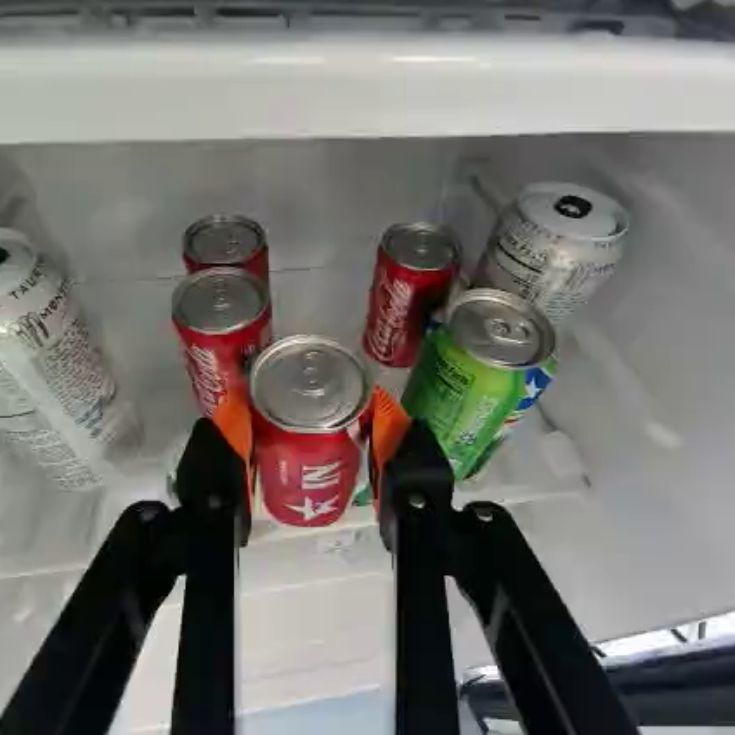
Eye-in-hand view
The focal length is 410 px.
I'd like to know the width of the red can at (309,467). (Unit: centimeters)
The real width of the red can at (309,467) is roughly 4.3 centimeters.
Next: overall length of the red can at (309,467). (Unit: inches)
Measured along its longest side, the red can at (309,467) is about 3.2 inches.
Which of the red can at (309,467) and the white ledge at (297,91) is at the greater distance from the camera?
Ranking the red can at (309,467) and the white ledge at (297,91) by depth, the farther comes out as the red can.
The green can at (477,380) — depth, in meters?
Looking through the camera, the green can at (477,380) is about 0.197 meters away.
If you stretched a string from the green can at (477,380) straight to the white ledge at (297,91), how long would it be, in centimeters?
The estimated distance from the white ledge at (297,91) to the green can at (477,380) is 15.9 centimeters.
